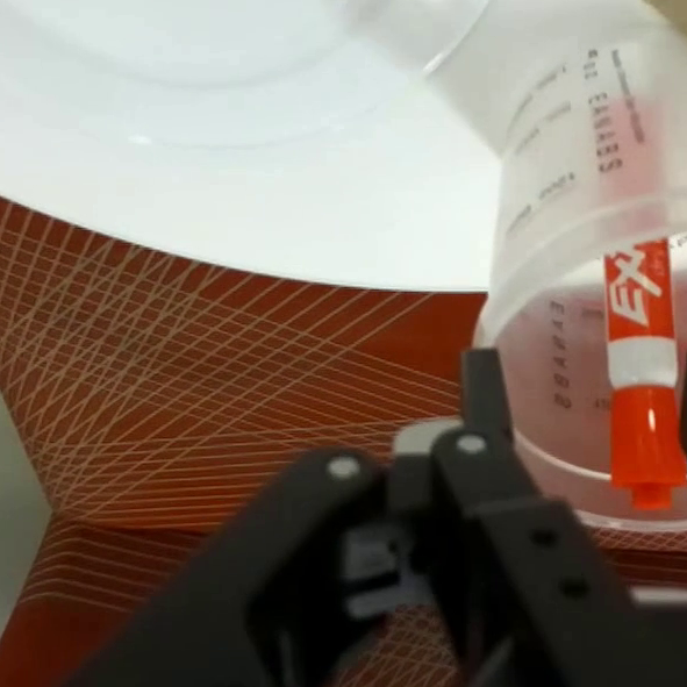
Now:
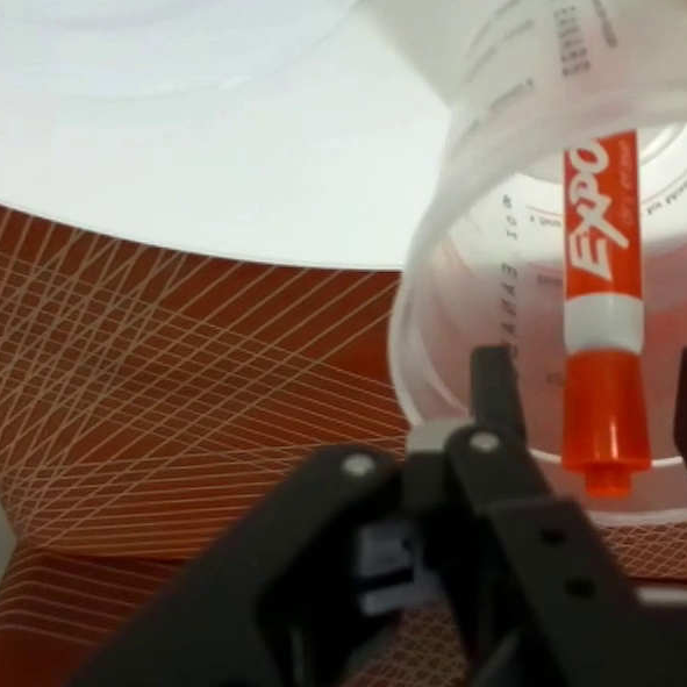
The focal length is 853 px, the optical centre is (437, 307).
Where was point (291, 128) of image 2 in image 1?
[367, 172]
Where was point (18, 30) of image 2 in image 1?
[132, 90]
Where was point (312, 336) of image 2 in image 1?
[342, 326]
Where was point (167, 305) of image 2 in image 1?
[207, 295]
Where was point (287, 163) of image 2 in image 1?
[362, 201]
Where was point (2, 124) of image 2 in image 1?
[111, 168]
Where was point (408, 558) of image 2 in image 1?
on the gripper
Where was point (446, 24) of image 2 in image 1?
[511, 86]
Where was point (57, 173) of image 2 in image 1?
[156, 209]
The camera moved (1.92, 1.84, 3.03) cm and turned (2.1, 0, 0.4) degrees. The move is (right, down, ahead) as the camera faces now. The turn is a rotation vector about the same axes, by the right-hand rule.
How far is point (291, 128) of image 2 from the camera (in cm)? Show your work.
In image 1: (367, 172)
Lens distortion: small
Corrected for the turn = (367, 172) rotated by (-2.1, 0, -0.4) degrees = (367, 204)
Shift in x = 367 - 291 = 76 px
Pixels from centre = 367 - 437 = -70 px
Depth = (focal length * move right - pixels from centre * move ahead) / shift = (853 * 1.92 - (-70) * 3.03) / 76 = (1637.76 - (-212.1)) / 76 = 1849.86 / 76 = 24.3 cm
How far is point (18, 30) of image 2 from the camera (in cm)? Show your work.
In image 1: (132, 90)
Lens distortion: small
Corrected for the turn = (132, 90) rotated by (-2.1, 0, -0.4) degrees = (133, 125)
Shift in x = 133 - 18 = 115 px
Pixels from centre = 133 - 437 = -304 px
Depth = (focal length * move right - pixels from centre * move ahead) / shift = (853 * 1.92 - (-304) * 3.03) / 115 = (1637.76 - (-921.12)) / 115 = 2558.88 / 115 = 22.3 cm
